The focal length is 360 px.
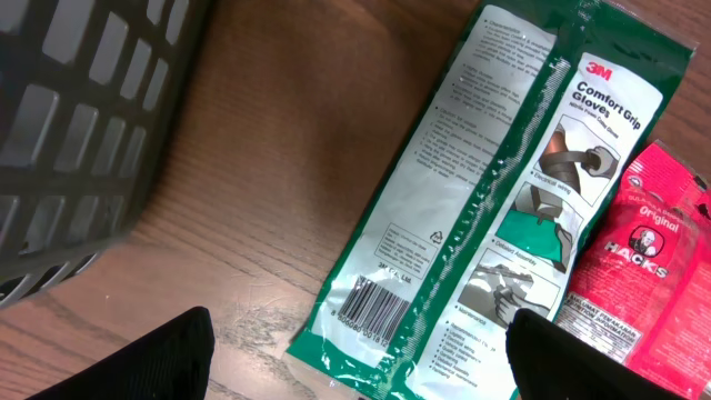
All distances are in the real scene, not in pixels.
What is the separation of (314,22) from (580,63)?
0.170 m

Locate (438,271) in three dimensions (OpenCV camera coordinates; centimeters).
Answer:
(5.1, 4.2, 22.2)

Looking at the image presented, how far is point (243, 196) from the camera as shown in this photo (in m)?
0.232

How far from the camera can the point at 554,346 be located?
0.242 feet

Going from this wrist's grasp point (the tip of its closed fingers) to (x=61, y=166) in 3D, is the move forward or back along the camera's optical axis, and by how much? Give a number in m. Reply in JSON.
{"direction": "forward", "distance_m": 0.042}

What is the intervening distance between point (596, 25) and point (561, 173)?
0.100 m

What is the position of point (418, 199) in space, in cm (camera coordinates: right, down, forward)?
(3.9, -0.3, 22.5)

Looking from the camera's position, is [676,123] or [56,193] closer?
[56,193]

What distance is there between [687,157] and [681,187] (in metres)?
0.042

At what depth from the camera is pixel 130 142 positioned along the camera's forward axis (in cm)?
18.1

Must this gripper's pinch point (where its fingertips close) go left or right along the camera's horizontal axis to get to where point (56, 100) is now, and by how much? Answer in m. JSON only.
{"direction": "left", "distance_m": 0.102}

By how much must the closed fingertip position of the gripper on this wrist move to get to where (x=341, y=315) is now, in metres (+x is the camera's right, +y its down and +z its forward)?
(-0.007, 0.035, 0.128)

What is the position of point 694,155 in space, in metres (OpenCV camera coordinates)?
(0.236, -0.034, 0.248)

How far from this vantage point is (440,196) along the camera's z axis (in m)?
0.224

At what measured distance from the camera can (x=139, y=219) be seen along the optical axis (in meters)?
0.228

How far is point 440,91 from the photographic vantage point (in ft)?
0.751

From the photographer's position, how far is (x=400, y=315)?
22.2 cm

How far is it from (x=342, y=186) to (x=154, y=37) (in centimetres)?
12.7

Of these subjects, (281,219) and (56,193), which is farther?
(281,219)

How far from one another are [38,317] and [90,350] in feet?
0.126

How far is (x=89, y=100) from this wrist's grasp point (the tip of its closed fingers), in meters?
0.134

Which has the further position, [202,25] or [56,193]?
[202,25]

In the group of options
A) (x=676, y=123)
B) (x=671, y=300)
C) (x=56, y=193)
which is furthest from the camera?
(x=676, y=123)

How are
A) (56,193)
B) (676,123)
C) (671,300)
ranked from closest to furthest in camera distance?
(56,193) < (671,300) < (676,123)

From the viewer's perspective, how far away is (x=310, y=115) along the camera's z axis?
0.233m

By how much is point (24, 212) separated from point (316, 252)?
14.3 centimetres

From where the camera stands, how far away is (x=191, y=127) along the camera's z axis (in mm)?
230
